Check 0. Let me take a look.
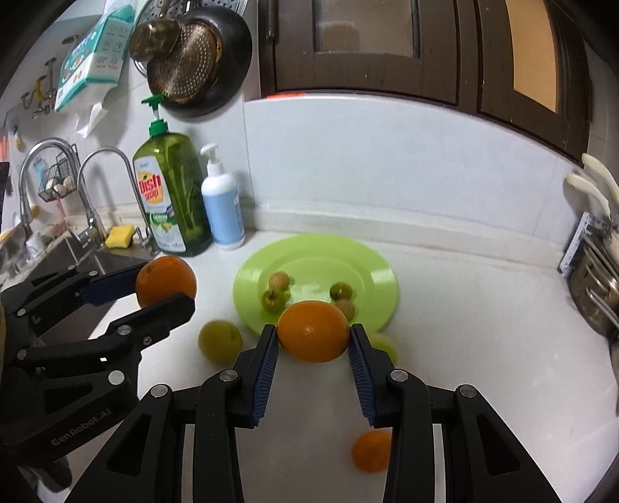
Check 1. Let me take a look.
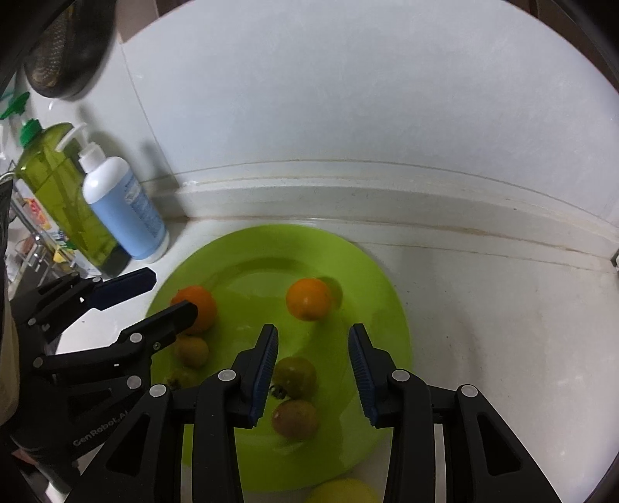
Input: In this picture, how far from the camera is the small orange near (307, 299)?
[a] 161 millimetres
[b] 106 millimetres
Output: [a]
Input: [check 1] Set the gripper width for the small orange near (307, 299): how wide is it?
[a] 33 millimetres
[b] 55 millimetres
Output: [a]
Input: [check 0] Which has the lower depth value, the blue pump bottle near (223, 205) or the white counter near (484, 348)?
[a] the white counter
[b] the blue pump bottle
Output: [a]
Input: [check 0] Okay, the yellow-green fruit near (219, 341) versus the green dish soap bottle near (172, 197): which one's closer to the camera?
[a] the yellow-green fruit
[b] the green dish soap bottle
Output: [a]
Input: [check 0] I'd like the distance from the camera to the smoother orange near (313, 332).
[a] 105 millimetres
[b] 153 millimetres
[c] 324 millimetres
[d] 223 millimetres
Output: [a]
